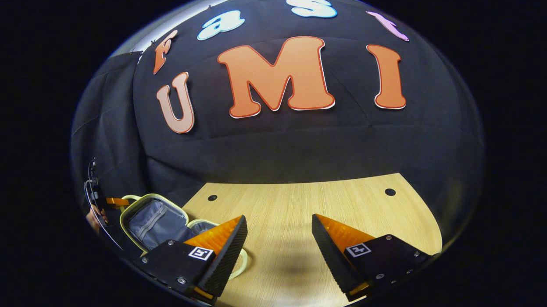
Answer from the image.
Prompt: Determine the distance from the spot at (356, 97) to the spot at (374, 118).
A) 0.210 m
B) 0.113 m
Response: B

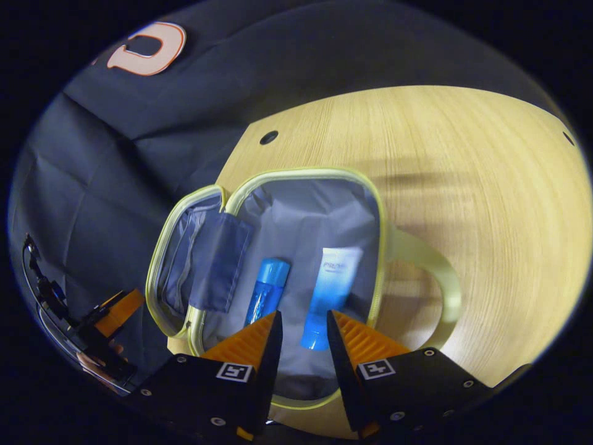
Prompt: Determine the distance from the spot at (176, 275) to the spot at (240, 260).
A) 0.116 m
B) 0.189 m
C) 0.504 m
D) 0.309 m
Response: B

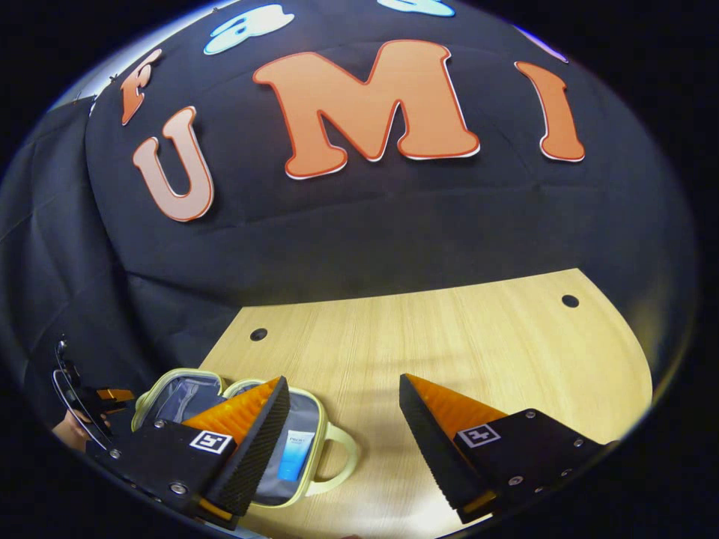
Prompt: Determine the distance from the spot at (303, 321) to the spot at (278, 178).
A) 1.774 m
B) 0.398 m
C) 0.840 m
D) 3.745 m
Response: B

